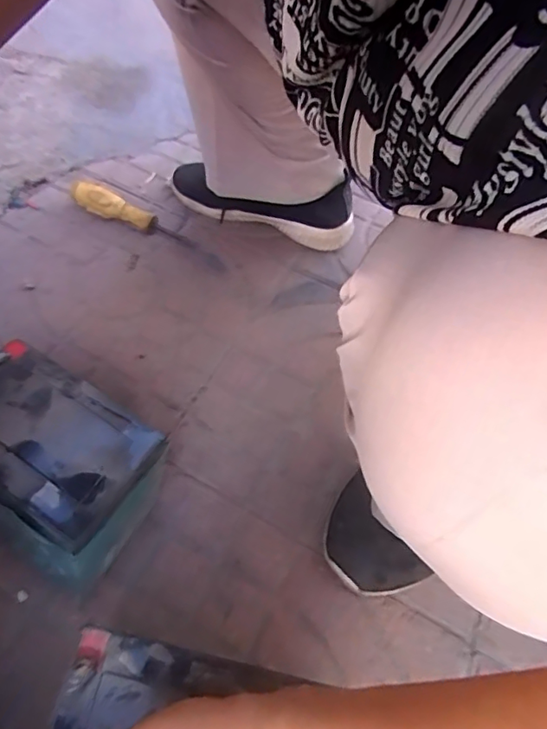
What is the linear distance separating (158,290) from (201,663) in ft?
1.289

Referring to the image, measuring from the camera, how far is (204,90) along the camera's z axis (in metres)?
0.528

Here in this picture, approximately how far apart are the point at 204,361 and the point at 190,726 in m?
0.365

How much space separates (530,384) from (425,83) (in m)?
0.090

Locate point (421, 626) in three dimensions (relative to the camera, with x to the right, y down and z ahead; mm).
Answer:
(115, 204, 447)

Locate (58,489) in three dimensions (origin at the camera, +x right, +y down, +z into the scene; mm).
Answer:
(-138, 79, 335)

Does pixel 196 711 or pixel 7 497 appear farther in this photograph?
pixel 7 497

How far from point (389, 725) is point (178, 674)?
13.2 centimetres

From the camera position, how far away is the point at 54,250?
603mm

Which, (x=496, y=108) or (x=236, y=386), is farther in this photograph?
(x=236, y=386)

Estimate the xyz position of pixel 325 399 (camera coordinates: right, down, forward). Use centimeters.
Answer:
(5.2, 3.5, 55.2)

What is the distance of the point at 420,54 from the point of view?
0.149 metres

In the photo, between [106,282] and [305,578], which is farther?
[106,282]

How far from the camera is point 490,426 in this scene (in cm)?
12.2

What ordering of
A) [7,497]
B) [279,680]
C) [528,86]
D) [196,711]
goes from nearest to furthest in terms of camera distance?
[528,86] → [196,711] → [279,680] → [7,497]

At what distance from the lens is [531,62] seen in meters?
0.111

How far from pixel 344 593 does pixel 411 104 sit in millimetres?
384

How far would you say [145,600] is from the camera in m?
0.410

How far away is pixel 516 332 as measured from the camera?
119mm

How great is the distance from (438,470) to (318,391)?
0.426 meters

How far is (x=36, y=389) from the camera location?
377 mm

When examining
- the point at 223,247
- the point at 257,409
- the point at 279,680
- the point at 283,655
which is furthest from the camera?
the point at 223,247

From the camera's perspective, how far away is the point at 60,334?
1.759 ft
